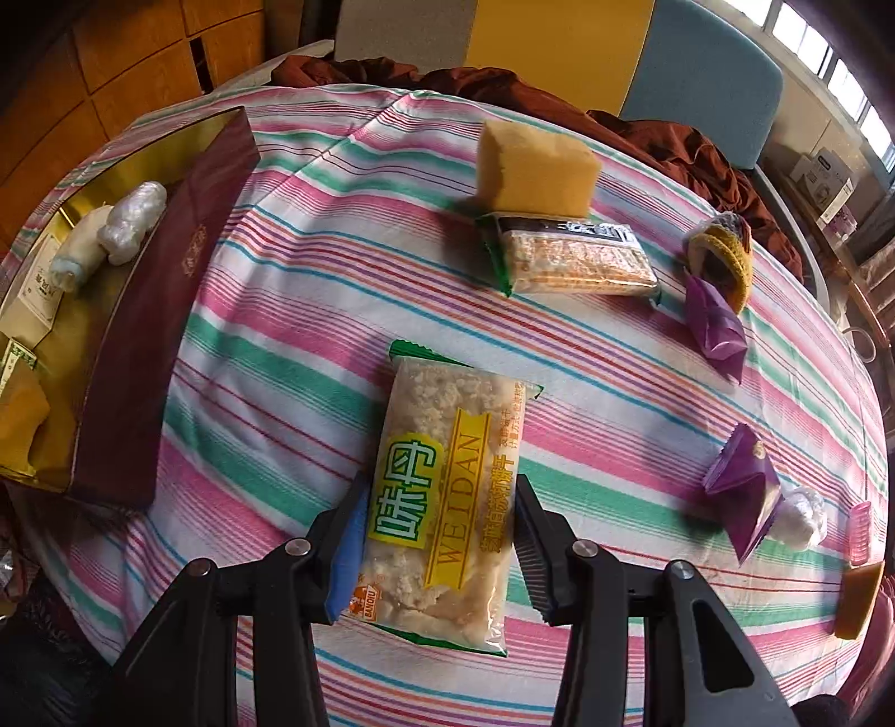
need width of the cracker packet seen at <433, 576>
4.6 cm
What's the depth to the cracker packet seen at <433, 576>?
9.5 cm
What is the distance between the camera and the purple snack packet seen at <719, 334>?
14.1 cm
